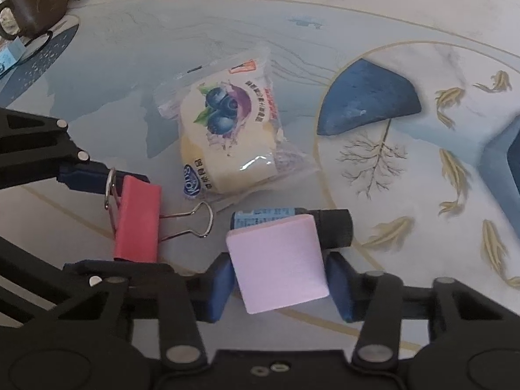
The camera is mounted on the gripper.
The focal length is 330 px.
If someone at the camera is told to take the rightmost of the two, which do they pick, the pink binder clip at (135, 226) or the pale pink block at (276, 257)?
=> the pale pink block
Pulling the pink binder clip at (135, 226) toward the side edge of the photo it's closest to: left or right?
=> left
